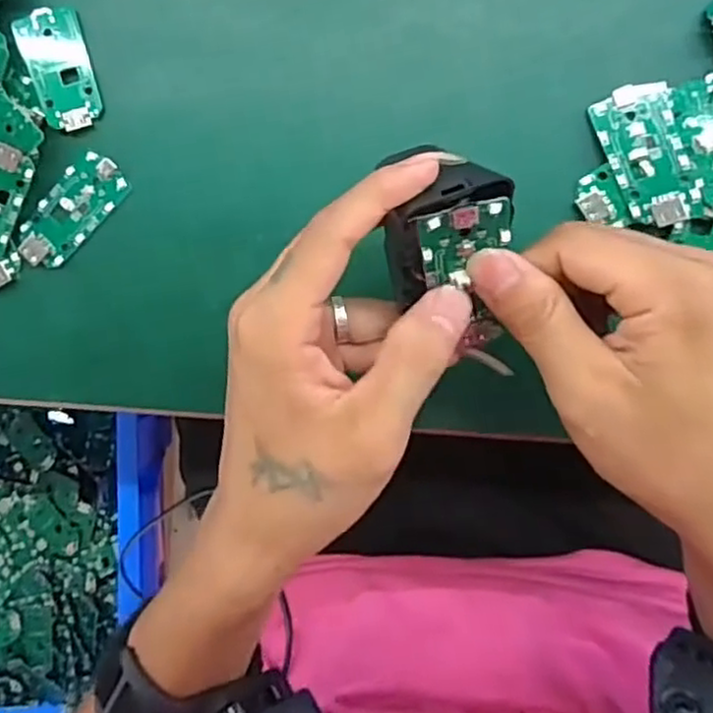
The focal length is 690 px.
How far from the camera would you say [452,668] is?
40.7cm

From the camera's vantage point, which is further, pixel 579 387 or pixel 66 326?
pixel 66 326

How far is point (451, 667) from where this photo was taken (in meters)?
0.407

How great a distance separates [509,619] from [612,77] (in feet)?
0.962

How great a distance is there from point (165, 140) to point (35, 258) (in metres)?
0.089

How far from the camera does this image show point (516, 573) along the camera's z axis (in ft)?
1.480

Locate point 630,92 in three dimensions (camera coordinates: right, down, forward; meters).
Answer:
(0.126, -0.123, 0.312)

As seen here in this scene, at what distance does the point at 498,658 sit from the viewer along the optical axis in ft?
1.341

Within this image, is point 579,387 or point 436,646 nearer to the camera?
point 579,387

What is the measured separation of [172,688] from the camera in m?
0.278

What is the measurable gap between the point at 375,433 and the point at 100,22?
250mm

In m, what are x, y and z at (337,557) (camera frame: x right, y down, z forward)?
(-0.014, 0.114, 0.448)

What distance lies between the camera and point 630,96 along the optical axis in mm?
312

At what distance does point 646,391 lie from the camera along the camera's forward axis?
0.231m

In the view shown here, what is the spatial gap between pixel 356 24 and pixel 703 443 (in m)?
0.236

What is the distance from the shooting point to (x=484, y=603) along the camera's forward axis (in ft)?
1.407

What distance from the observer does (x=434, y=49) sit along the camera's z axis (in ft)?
1.068

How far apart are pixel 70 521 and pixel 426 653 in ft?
1.434

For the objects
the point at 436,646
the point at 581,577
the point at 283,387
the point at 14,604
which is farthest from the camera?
the point at 14,604

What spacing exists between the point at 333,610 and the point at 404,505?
7.3 centimetres

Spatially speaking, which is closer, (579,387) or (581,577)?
(579,387)

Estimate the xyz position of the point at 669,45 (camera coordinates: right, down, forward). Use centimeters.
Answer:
(14.7, -14.8, 31.6)

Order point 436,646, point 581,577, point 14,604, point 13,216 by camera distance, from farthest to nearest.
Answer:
point 14,604
point 581,577
point 436,646
point 13,216
